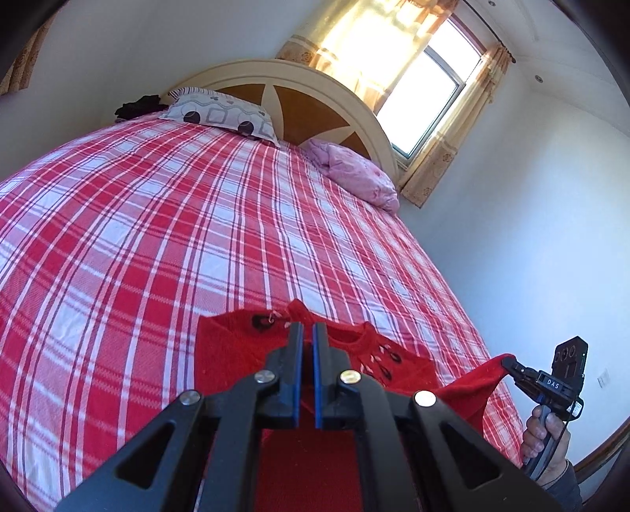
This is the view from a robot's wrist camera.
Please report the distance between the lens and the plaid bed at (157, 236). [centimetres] 31.0 cm
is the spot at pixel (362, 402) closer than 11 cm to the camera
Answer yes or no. yes
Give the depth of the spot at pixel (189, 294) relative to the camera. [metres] 0.274 m
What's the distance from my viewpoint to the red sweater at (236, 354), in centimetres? 22.6 cm
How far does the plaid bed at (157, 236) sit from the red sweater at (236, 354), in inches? 8.7 in
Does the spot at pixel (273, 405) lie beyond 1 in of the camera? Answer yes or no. yes
